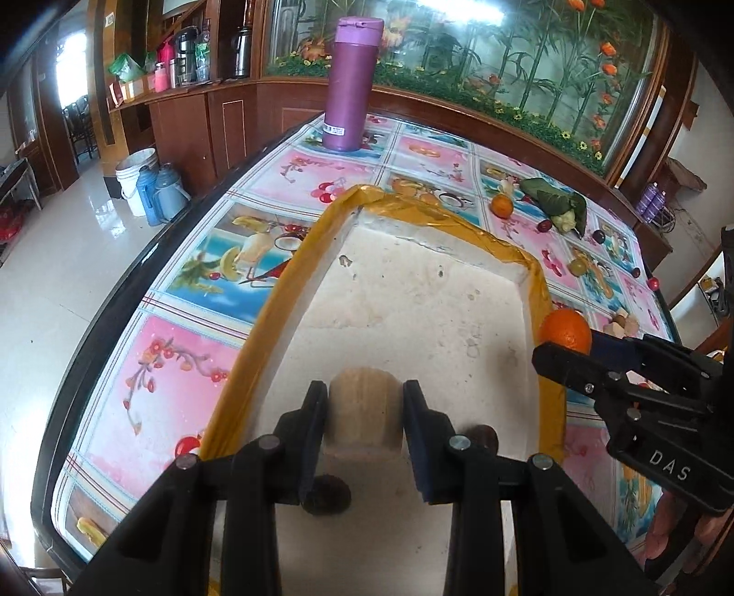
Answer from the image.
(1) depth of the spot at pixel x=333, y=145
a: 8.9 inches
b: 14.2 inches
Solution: b
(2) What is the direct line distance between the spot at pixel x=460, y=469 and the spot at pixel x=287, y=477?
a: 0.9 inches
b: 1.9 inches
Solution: b
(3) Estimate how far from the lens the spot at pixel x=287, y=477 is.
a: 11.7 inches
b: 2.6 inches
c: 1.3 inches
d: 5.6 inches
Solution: b
